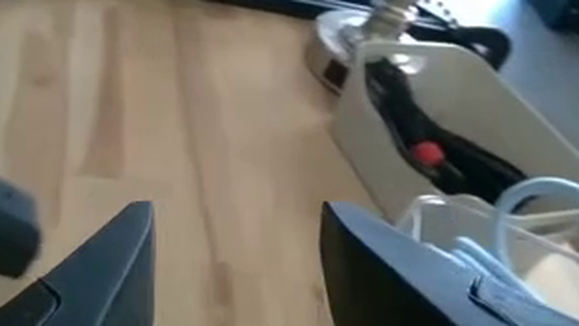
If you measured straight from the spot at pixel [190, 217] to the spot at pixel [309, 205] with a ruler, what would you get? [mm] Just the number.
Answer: 99
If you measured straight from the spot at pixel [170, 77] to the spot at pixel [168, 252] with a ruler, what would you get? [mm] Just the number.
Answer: 192
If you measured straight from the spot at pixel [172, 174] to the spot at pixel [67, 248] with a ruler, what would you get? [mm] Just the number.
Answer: 104
